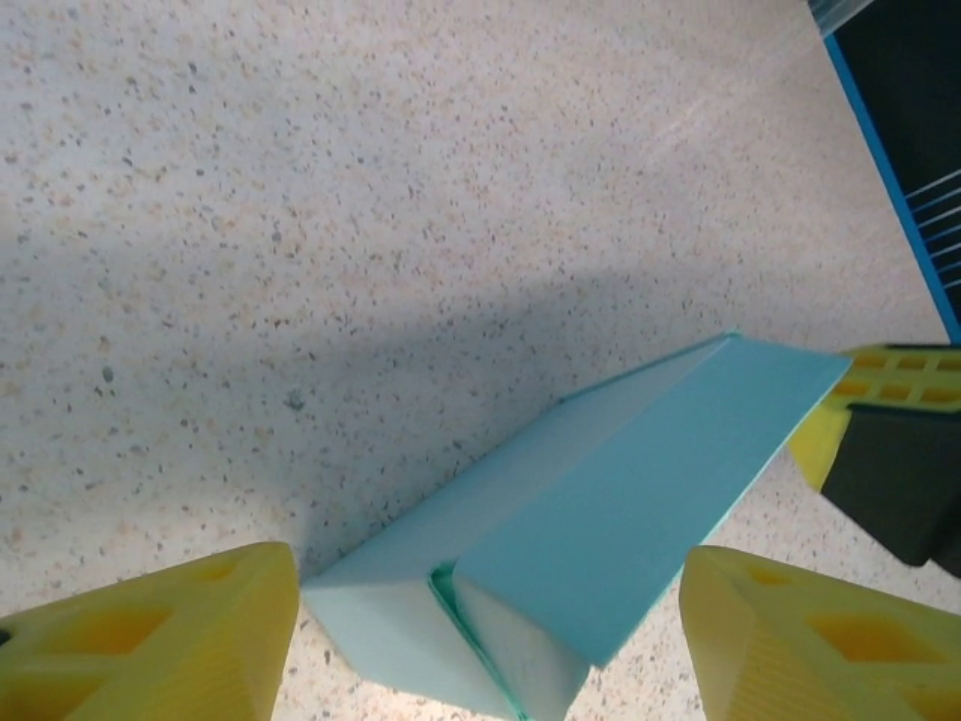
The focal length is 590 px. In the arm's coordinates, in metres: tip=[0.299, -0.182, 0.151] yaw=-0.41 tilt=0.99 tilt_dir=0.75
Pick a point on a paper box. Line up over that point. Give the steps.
Paper box: pixel (512, 585)
Going straight down, the gripper lands at: (280, 589)
Error right in the image: about 0.022 m
Error up in the image: about 0.000 m
Image right, in the arm's axes = (cos(yaw), sin(yaw)) = (cos(-0.41), sin(-0.41)) = (0.917, -0.399)
Image up, in the arm's axes = (-sin(yaw), cos(yaw)) = (0.399, 0.917)
Move = error right * image right + error up * image up = 0.022 * (0.917, -0.399) + 0.000 * (0.399, 0.917) = (0.020, -0.009) m
Target = tip + move = (0.299, -0.182) + (0.020, -0.009) = (0.319, -0.191) m
Distance to move = sqrt(0.020^2 + (-0.009)^2) = 0.022 m
Lined up before the move (within 0.02 m)? 0.022 >= 0.02, so no
